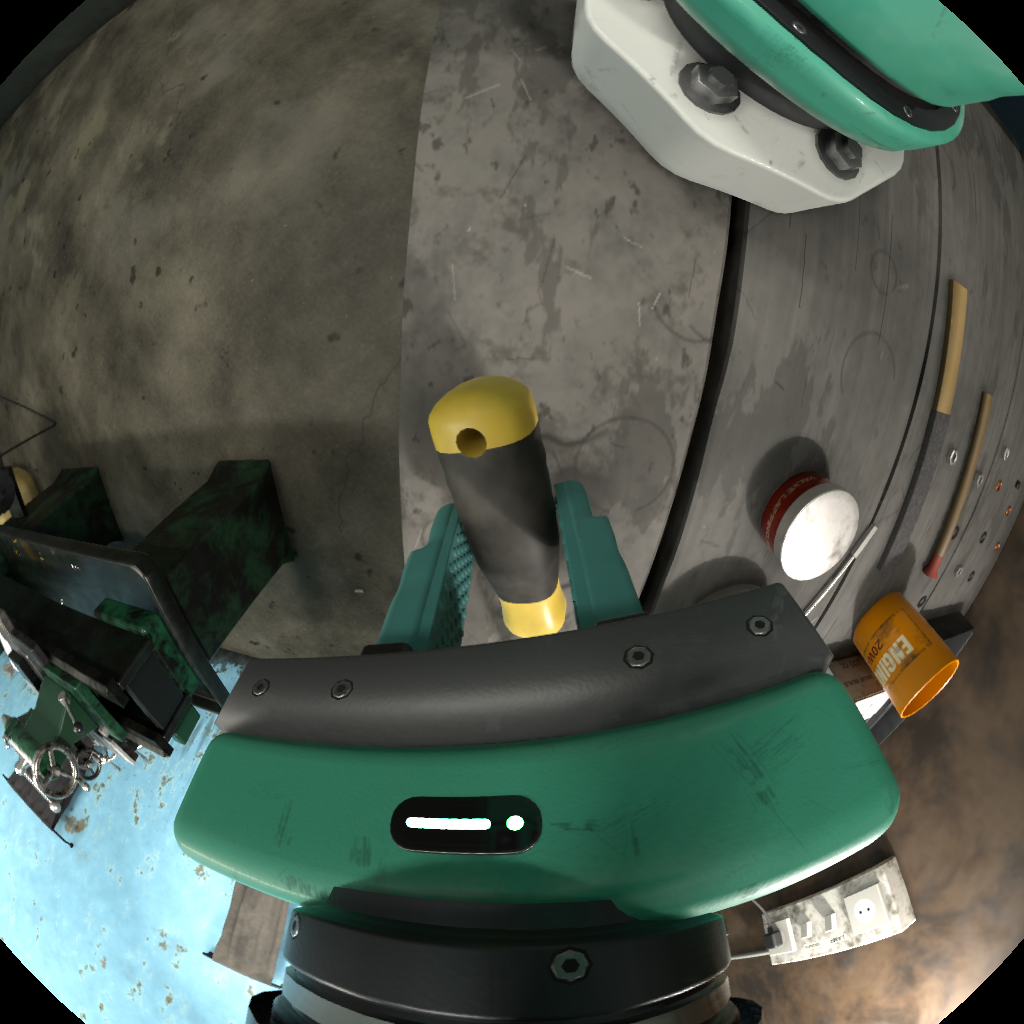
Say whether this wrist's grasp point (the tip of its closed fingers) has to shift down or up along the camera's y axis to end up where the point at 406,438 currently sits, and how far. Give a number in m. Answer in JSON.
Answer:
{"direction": "up", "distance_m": 0.038}

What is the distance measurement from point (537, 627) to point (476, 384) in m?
0.094

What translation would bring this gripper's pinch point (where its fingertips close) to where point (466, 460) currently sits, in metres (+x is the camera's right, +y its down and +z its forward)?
(-0.014, -0.016, -0.039)

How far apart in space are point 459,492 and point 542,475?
26 mm

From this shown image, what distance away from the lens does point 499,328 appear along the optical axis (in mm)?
171

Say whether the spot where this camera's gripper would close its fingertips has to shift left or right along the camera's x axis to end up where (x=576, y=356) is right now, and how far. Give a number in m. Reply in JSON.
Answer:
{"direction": "right", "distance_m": 0.030}

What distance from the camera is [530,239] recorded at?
0.150 m

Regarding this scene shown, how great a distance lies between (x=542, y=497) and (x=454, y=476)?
28mm

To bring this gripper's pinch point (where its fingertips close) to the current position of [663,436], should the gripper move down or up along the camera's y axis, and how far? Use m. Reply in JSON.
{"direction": "up", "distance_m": 0.040}

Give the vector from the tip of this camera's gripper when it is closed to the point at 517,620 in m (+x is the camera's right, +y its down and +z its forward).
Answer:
(0.002, 0.042, 0.002)

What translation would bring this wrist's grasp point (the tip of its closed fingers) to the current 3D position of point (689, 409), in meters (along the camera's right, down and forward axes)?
(0.090, -0.053, 0.034)

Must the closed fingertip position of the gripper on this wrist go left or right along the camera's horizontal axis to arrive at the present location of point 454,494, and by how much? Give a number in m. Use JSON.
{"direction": "left", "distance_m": 0.019}

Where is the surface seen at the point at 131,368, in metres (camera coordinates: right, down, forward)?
(-1.310, -0.494, 0.875)

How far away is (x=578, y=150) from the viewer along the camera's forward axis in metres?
0.127

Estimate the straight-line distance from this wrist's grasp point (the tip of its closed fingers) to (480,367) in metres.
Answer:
0.075

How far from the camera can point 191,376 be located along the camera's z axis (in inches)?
35.93

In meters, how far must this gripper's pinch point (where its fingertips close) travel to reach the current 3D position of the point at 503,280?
0.105

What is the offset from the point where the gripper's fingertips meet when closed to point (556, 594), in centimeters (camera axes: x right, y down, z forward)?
(1.7, 3.1, -0.1)

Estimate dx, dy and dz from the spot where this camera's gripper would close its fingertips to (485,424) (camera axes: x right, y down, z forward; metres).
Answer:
(-0.008, -0.025, -0.046)

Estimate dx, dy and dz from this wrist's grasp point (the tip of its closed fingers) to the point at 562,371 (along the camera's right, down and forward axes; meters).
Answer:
(0.023, -0.067, 0.027)
